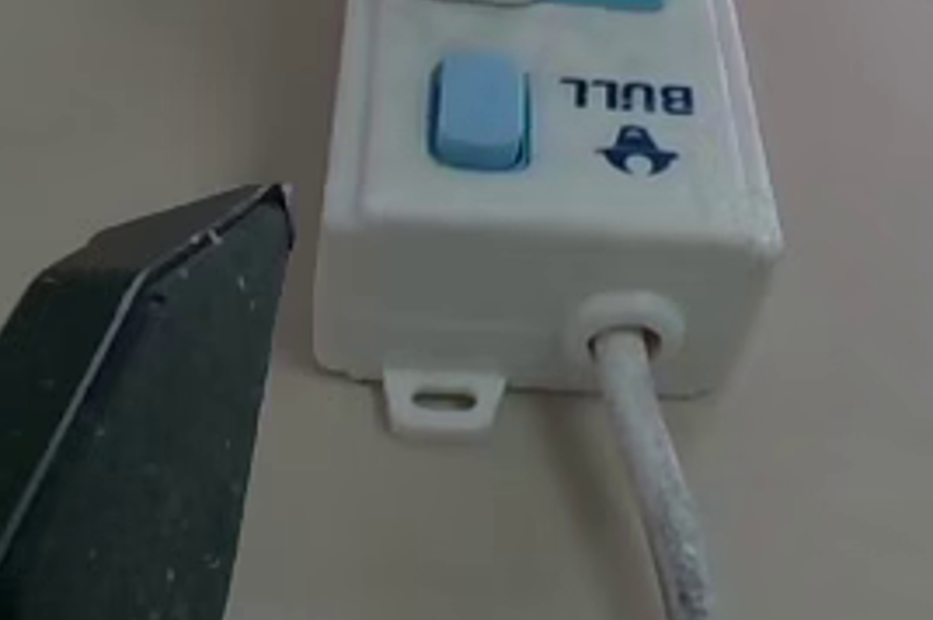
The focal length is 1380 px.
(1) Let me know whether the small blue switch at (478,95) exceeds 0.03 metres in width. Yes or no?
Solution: no
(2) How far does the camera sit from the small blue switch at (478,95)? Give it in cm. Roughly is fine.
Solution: about 17 centimetres
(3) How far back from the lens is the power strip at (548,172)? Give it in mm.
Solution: about 169 millimetres
